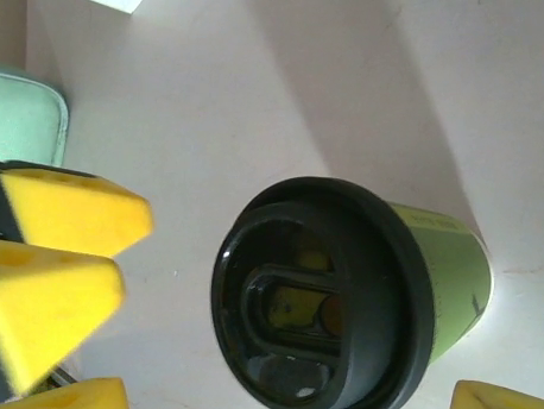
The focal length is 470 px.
If a robot sorting these two by position mixed up its rule and ordered them right-to-left instead of left-to-right, which comes first, the lid @ (x=321, y=302) or the cup @ (x=447, y=278)?
The cup.
After a quarter turn clockwise, is the lid @ (x=321, y=302) below or above the cup @ (x=447, y=278)?
Above.
